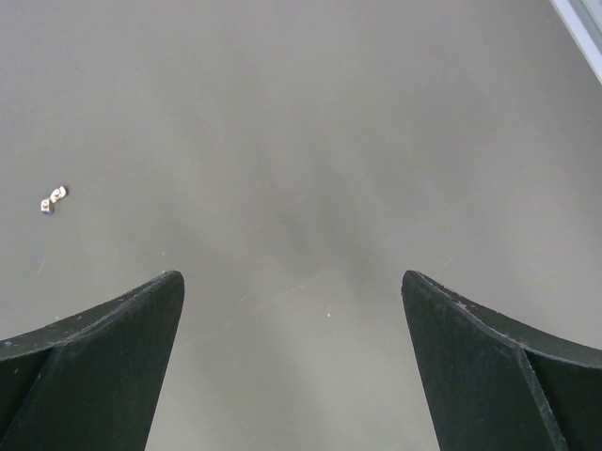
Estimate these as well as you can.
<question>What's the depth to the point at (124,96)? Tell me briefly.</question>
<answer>The point at (124,96) appears at a camera distance of 30.2 centimetres.</answer>
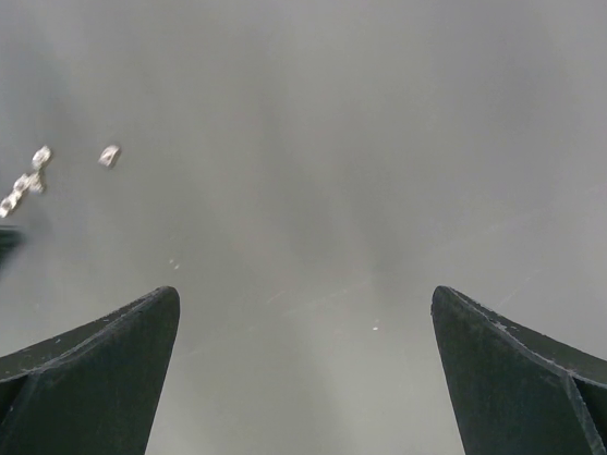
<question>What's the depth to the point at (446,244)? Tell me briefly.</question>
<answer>The point at (446,244) appears at a camera distance of 25.0 centimetres.</answer>
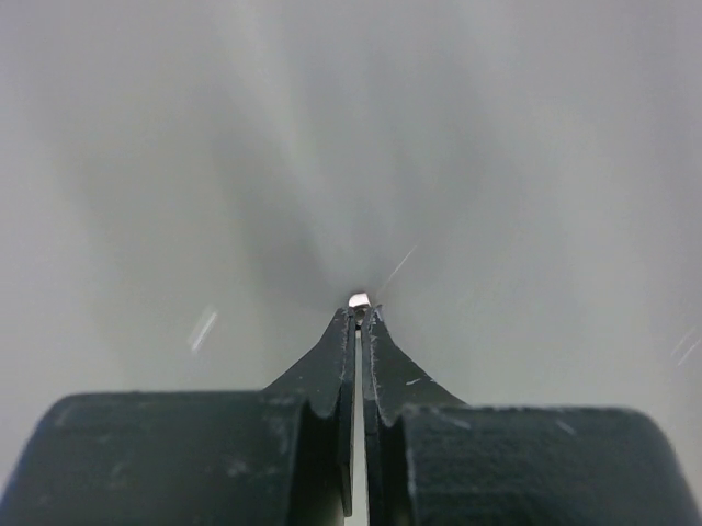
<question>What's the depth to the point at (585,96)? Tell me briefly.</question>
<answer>The point at (585,96) appears at a camera distance of 14.8 centimetres.</answer>
